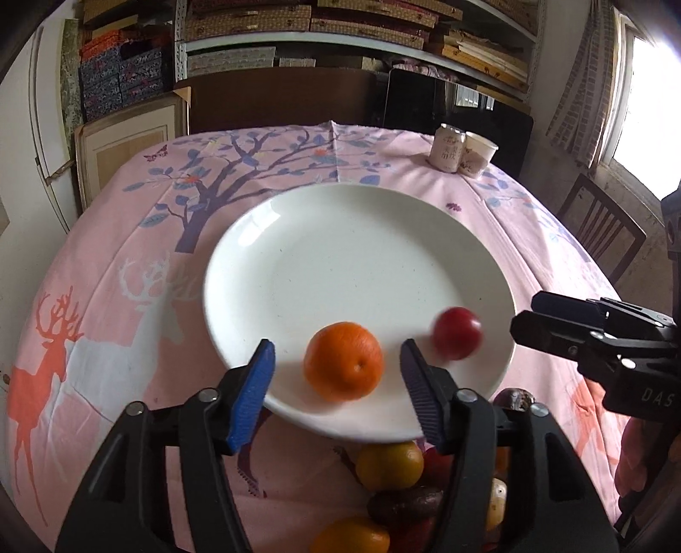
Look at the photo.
As a diptych made by cutting this image in two, which panel omits the small red tomato at (457, 331), right or left?

Left.

Because of the small red tomato at (457, 331), which side of the frame is the risky lane, right or left?

Right.

In a y-up frame laid over the photo, is the y component of the offset vector from the small red tomato at (457, 331) toward the red fruit at (436, 465) negative or positive?

Negative.

